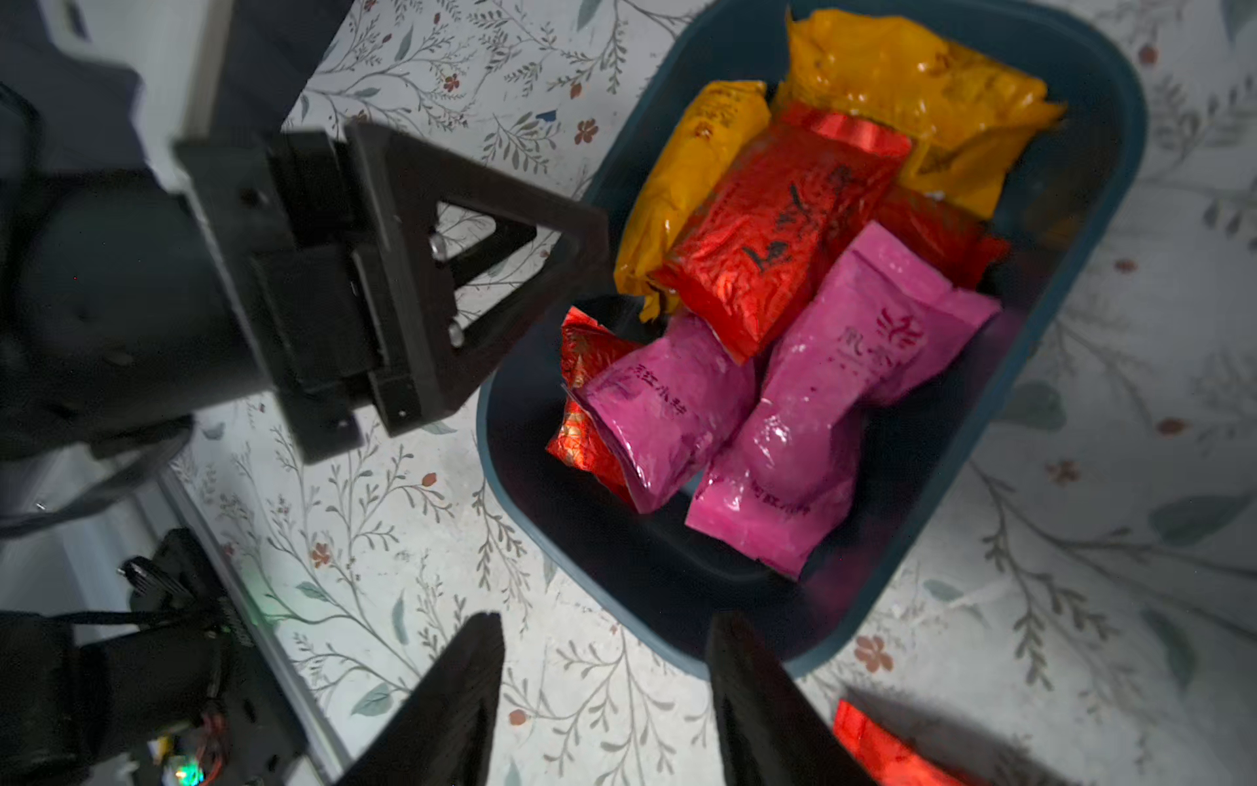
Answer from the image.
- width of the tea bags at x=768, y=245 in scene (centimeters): 5
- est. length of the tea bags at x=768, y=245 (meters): 0.10
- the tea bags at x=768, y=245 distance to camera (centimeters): 16
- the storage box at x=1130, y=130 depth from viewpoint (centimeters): 13
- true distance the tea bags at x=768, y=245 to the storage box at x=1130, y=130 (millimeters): 106
